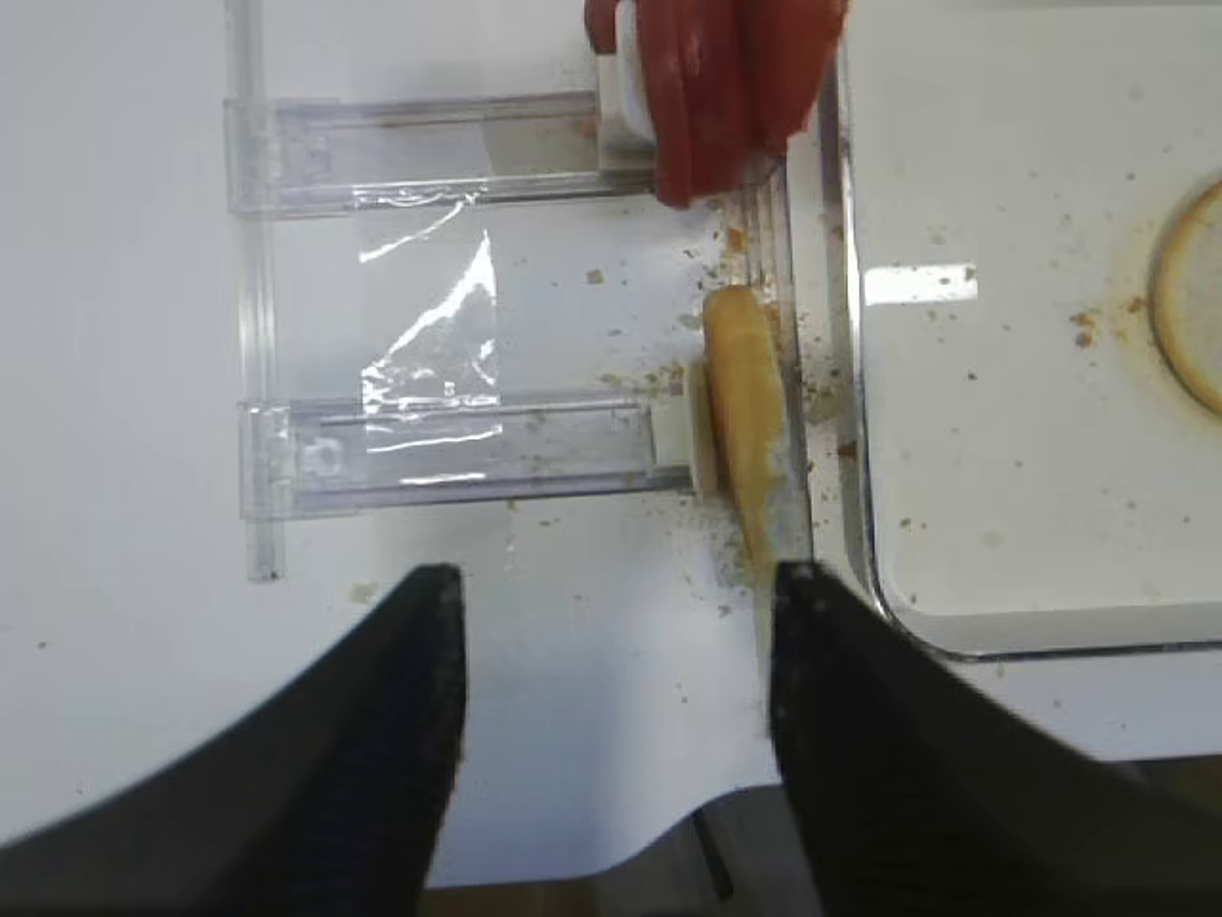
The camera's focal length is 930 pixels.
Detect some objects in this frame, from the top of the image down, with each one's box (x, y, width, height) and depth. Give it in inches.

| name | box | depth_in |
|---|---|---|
| white tray | [842, 0, 380, 655] | 12.3 |
| yellow bread stick | [705, 287, 85, 303] | 9.2 |

